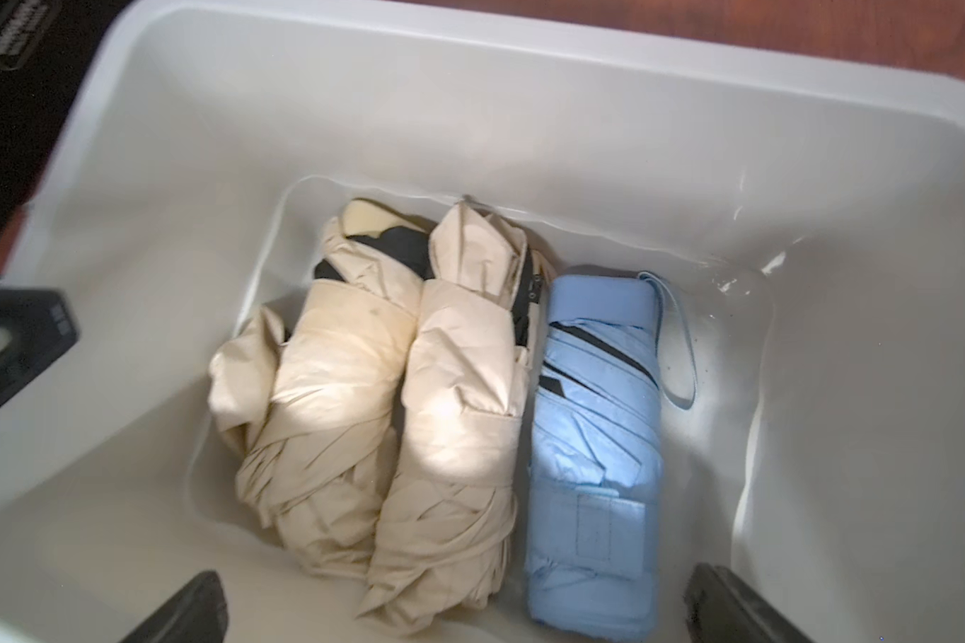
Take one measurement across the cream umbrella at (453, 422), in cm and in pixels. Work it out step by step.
Real span ≈ 5.3 cm
Endpoints: (406, 413), (518, 435)
Apparent span = √((518 − 406)² + (435 − 413)²) = 114 px
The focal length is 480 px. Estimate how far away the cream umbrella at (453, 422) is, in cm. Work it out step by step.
Distance from the camera = focal length × real span / apparent span = 480 × 5.3 / 114 = 22.3 cm
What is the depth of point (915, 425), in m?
0.132
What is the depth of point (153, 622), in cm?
8.0
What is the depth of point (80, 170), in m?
0.167
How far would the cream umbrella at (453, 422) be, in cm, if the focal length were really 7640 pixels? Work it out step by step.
Distance from the camera = focal length × real span / apparent span = 7640 × 5.3 / 114 = 355.2 cm
